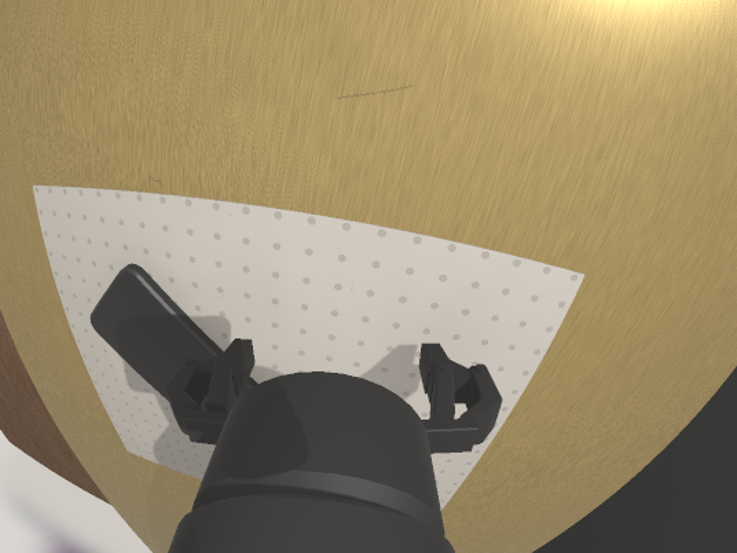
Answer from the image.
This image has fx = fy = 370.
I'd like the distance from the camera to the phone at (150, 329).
18.9 centimetres
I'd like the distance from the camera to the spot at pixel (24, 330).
23.0 centimetres
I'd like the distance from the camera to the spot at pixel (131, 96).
13.3 centimetres
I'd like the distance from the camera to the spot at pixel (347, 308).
17.6 centimetres
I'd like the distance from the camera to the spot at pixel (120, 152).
14.7 centimetres
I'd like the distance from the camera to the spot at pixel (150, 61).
12.5 centimetres
